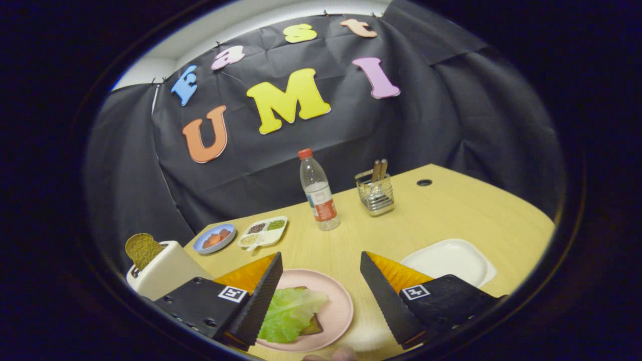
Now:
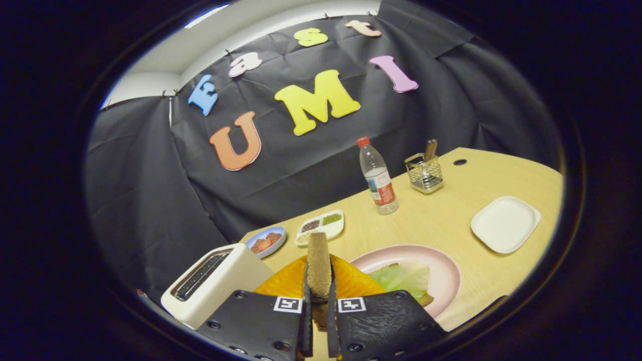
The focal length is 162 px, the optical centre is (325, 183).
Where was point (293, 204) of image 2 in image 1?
[251, 202]
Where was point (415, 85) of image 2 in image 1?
[396, 92]
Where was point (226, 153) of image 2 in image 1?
[195, 145]
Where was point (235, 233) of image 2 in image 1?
[199, 223]
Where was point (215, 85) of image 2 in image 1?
[197, 76]
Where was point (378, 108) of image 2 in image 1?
[350, 113]
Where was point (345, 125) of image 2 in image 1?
[312, 127]
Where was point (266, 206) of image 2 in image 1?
[226, 201]
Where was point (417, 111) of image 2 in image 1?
[393, 120]
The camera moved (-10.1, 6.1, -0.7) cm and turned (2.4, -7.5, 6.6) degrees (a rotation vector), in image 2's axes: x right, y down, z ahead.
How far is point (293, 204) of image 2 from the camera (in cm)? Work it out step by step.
Same point in image 1: (251, 202)
Lens distortion: too large to triangulate
Estimated depth ≈ 82.2 cm
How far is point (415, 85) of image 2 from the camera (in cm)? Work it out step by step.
Same point in image 1: (396, 92)
Lens distortion: too large to triangulate
Estimated depth ≈ 62.3 cm
